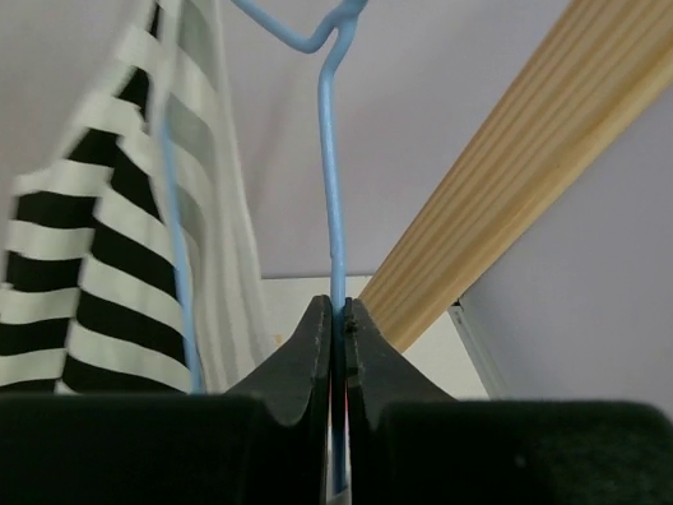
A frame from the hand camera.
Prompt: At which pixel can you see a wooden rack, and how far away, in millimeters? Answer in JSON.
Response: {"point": [539, 156], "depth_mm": 194}

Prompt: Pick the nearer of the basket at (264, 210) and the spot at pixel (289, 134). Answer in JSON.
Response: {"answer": null}

